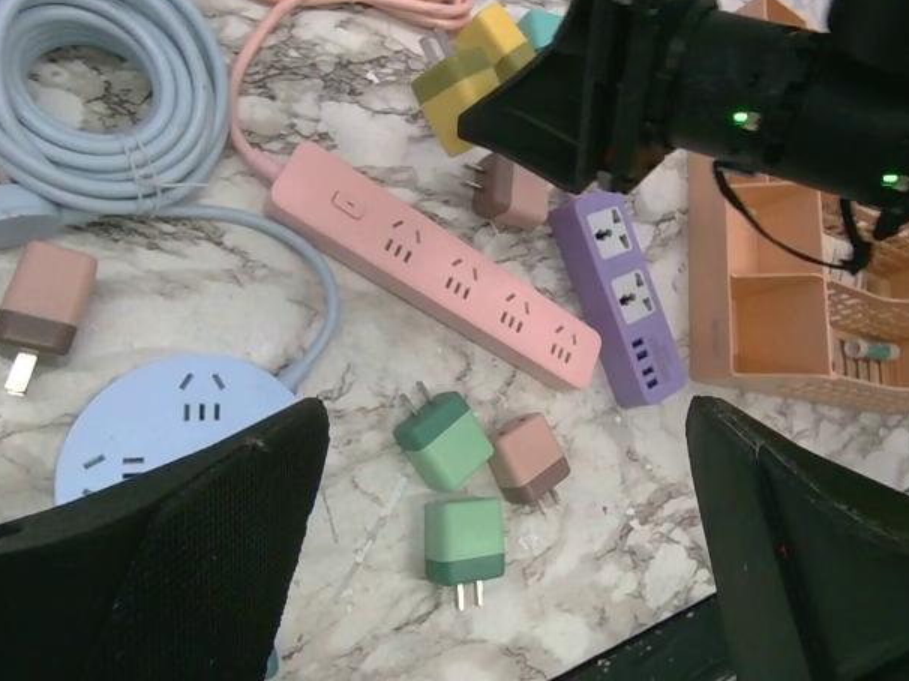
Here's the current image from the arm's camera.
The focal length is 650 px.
Query: Scanning upward from the bottom edge of the image, which of the yellow plug at (459, 80) or the green plug at (441, 437) do you hit first? Return JSON.
Result: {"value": "the green plug"}
Query: Reading the photo as a north-up map, which of the purple power strip or the yellow plug at (459, 80) would you reach first when walking in from its northern edge? Return JSON.
Result: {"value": "the yellow plug"}
Query: Reading the image from right to left, which do you come to first, the green plug at (441, 437) or the purple power strip? Return JSON.
Result: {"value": "the purple power strip"}
Query: If the arm was aimed at the purple power strip but stopped at the yellow plug at (459, 80), on which side of its target did it miss, right or left? Return JSON.
Result: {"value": "left"}
Query: Which of the purple power strip or the green plug at (441, 437) has the larger y coordinate if y increases downward in the image? Return JSON.
Result: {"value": "the green plug"}
